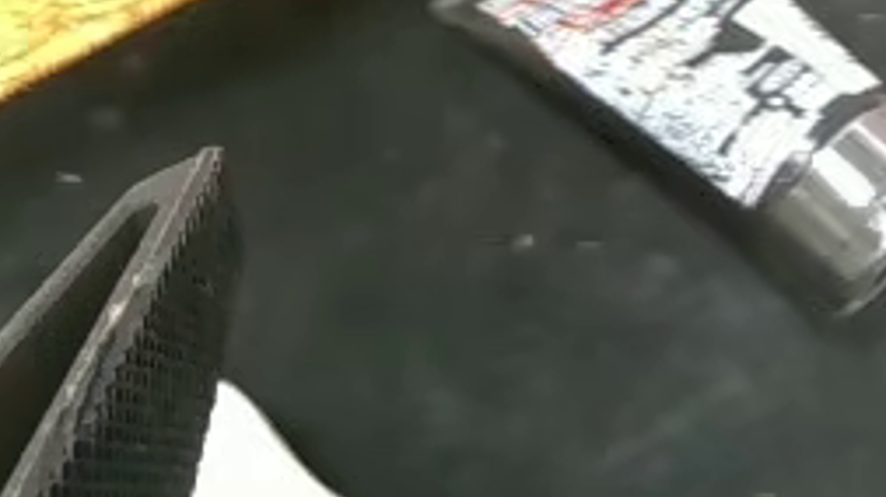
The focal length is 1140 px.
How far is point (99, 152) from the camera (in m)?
0.266
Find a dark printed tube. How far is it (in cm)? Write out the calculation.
Position in the image: (625, 5)
Endpoints: (658, 148), (794, 3)
Size in the image = √((794 − 658)² + (148 − 3)²) = 199 px
Actual size ≈ 4.9 cm
Distance from the camera = focal length × actual size / size in the image = 1140 × 4.9 / 199 = 28.1 cm
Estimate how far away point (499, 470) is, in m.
0.255
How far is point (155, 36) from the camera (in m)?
0.278
